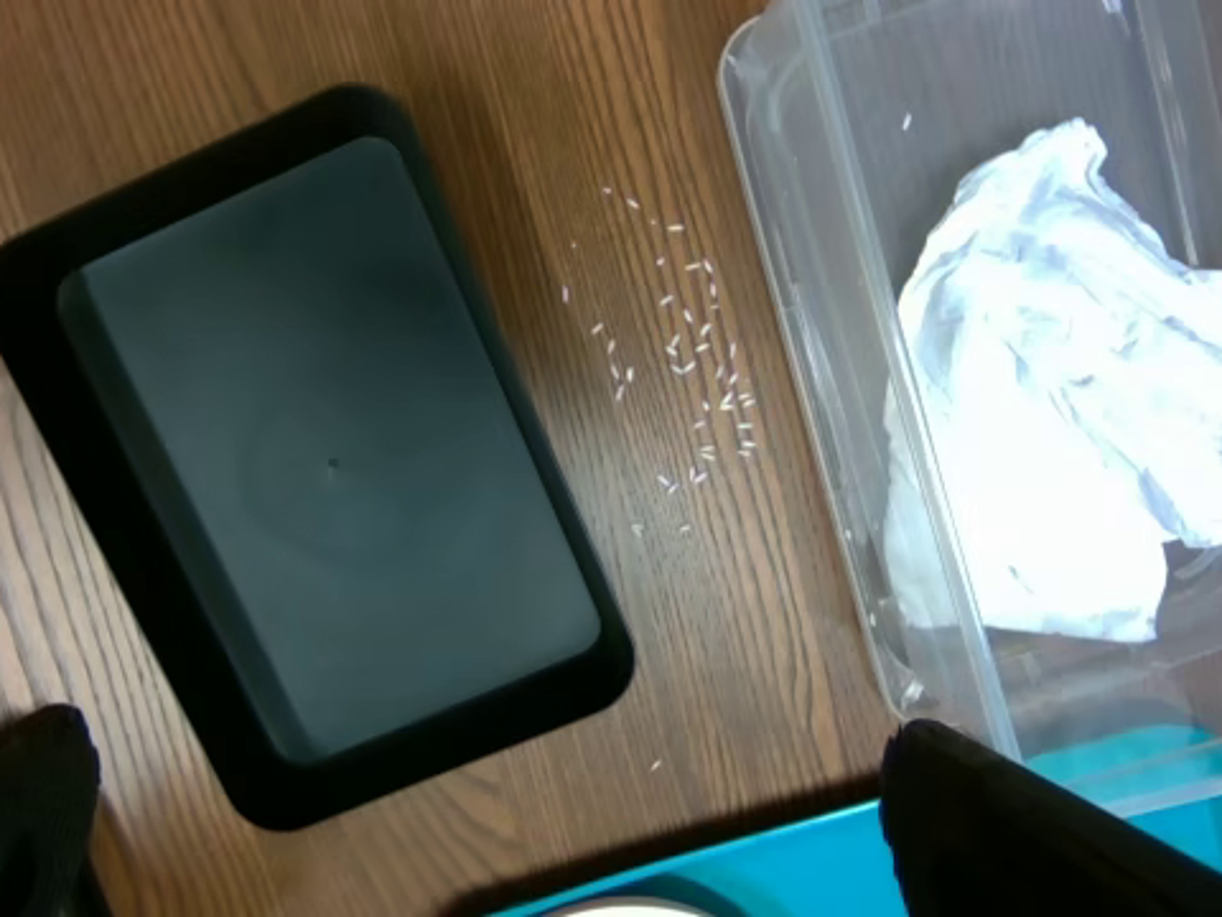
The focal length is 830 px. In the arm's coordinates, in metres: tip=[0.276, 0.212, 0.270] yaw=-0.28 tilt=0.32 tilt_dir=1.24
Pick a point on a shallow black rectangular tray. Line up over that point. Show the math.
Shallow black rectangular tray: at (301, 773)
Where the gripper would land: (481, 452)
Offset right in the image: about -0.085 m
Offset up in the image: about -0.154 m
Image right, in the arm's axes = (cos(yaw), sin(yaw)) = (cos(-0.28), sin(-0.28)) = (0.961, -0.276)
Image up, in the arm's axes = (-sin(yaw), cos(yaw)) = (0.276, 0.961)
Move = offset right * image right + offset up * image up = -0.085 * (0.961, -0.276) + (-0.154) * (0.276, 0.961) = (-0.124, -0.125) m
Target = tip + move = (0.276, 0.212) + (-0.124, -0.125) = (0.152, 0.087) m
Length of the move = sqrt((-0.124)^2 + (-0.125)^2) = 0.176 m
Lined up to begin with (within 0.02 m)? 0.176 >= 0.02, so no
